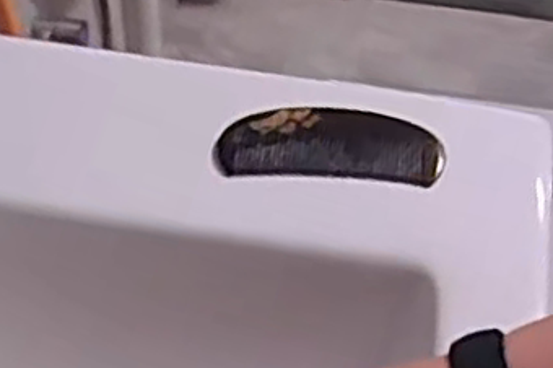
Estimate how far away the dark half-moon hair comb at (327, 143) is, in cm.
68.8
